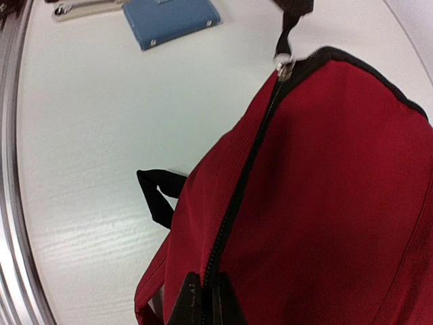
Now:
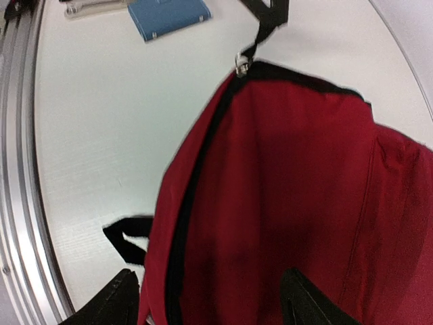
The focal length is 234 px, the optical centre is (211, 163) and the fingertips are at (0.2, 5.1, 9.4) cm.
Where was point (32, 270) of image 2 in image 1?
[10, 278]
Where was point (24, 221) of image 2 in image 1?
[2, 230]
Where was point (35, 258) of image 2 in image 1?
[14, 266]
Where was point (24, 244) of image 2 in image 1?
[2, 252]
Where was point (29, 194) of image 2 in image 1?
[8, 201]
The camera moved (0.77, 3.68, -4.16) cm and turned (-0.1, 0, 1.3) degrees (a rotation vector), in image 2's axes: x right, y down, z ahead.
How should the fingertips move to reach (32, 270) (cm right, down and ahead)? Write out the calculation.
Match in image 1: (10, 278)
Lens distortion: too large to triangulate
Depth ≈ 20.8 cm
Right of the camera ≈ -22.3 cm
Down from the camera ≈ 13.3 cm
From the fingertips = (right, down, depth) - fingertips = (-22.3, 13.3, 20.8) - (0.2, 5.1, 9.4) = (-22.5, 8.2, 11.4) cm
Is that point where the fingertips would close? no
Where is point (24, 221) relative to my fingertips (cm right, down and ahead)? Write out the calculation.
Match in image 1: (2, 230)
Lens distortion: too large to triangulate
Depth ≈ 21.8 cm
Right of the camera ≈ -23.3 cm
Down from the camera ≈ 7.3 cm
From the fingertips = (right, down, depth) - fingertips = (-23.3, 7.3, 21.8) - (0.2, 5.1, 9.4) = (-23.5, 2.2, 12.4) cm
Is that point where the fingertips would close? no
